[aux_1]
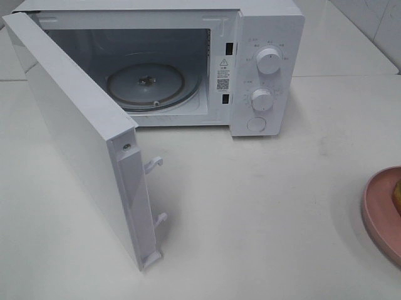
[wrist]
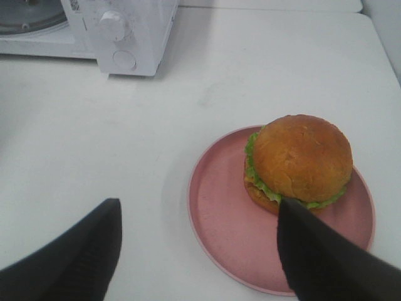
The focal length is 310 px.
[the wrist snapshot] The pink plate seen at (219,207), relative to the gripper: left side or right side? right
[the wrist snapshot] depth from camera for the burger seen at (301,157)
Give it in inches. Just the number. 11.8
